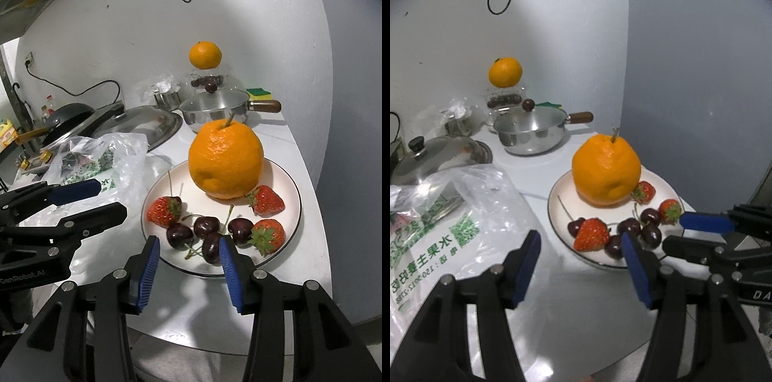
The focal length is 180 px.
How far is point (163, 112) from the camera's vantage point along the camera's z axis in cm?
45.9

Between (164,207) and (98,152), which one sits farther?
(98,152)

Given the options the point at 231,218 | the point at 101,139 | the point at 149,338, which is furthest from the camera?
the point at 101,139

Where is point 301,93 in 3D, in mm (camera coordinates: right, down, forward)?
(405, -356, 500)

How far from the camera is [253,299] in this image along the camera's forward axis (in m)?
0.066

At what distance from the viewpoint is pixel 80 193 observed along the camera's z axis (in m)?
0.161

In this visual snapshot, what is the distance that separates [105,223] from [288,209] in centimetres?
18.3

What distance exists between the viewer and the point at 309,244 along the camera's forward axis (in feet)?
0.538

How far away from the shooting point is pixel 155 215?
7.54 inches

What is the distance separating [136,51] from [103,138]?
49.4 cm

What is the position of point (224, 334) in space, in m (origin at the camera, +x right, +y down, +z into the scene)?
(0.031, 0.129, 0.123)

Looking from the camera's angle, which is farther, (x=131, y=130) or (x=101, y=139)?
(x=131, y=130)

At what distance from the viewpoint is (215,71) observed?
439mm

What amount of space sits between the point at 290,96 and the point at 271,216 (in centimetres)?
56.8

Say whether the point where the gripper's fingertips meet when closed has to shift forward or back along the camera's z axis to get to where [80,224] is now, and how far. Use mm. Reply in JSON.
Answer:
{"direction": "back", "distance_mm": 25}

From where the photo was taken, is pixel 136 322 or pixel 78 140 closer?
pixel 136 322

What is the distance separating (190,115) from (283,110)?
0.435 metres

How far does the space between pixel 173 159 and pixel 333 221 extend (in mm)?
465

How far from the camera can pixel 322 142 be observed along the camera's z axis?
1.962ft

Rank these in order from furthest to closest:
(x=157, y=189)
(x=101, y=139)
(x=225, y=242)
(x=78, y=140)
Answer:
(x=78, y=140) → (x=101, y=139) → (x=157, y=189) → (x=225, y=242)

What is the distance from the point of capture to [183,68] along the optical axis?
557 millimetres

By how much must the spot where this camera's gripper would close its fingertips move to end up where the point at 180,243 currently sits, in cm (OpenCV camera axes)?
(-1.1, 1.6, 5.4)

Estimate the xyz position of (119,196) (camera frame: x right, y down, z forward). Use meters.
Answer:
(-0.092, 0.007, 0.223)

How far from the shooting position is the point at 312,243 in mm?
163

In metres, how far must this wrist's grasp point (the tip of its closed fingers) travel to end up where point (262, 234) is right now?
0.065

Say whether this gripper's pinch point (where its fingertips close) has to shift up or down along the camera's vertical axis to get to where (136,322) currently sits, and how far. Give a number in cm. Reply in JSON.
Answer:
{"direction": "down", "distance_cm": 9.8}

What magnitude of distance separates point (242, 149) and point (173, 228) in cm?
10.8
